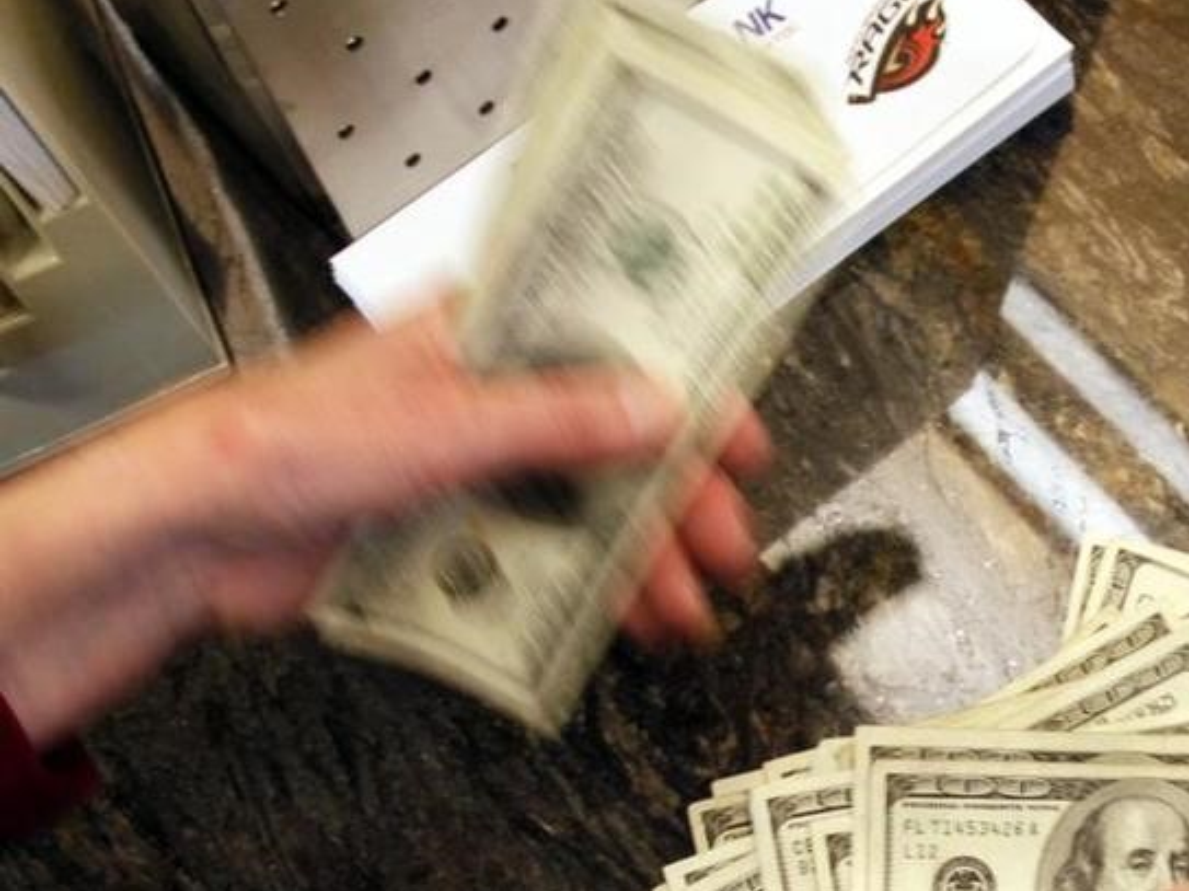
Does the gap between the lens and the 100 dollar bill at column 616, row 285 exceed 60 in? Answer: no
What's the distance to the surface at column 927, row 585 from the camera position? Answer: roughly 73.7 cm
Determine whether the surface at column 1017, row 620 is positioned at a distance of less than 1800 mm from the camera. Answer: yes
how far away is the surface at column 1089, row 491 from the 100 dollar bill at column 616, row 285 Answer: roughly 14.9 cm
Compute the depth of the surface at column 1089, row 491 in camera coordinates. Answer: roughly 74.0 cm
